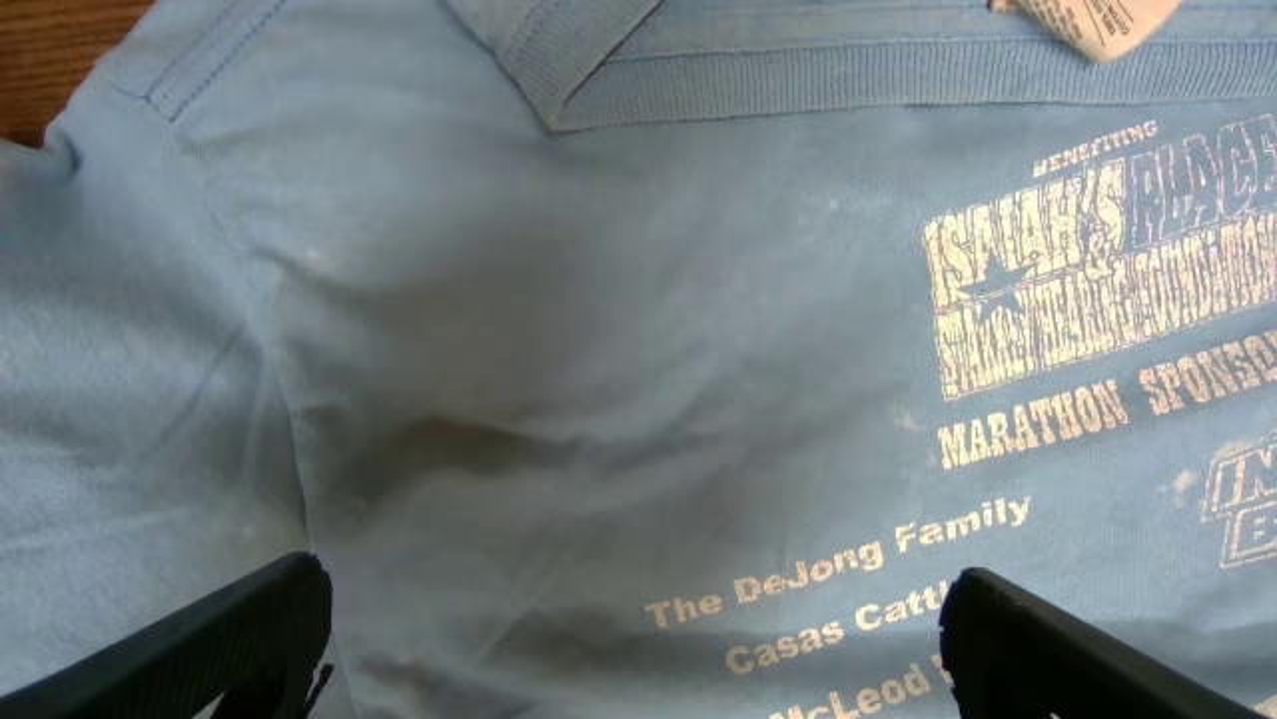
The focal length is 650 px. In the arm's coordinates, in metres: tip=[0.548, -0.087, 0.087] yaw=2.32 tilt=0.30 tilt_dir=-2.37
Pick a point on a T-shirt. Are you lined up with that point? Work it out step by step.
T-shirt: at (653, 378)
Going straight down, the gripper lands at: (639, 429)
Gap right in the image ≈ 0.004 m
Gap up in the image ≈ 0.014 m
Image right, in the arm's axes = (cos(yaw), sin(yaw)) = (cos(2.32), sin(2.32)) = (-0.681, 0.732)
Image up, in the arm's axes = (-sin(yaw), cos(yaw)) = (-0.732, -0.681)
Move = gap right × image right + gap up × image up = 0.004 × (-0.681, 0.732) + 0.014 × (-0.732, -0.681) = (-0.013, -0.007) m
Target = tip + move = (0.548, -0.087) + (-0.013, -0.007) = (0.535, -0.094) m
Distance to move = √((-0.013)² + (-0.007)²) = 0.015 m
Lined up (within 0.02 m)? 0.015 < 0.02, so yes
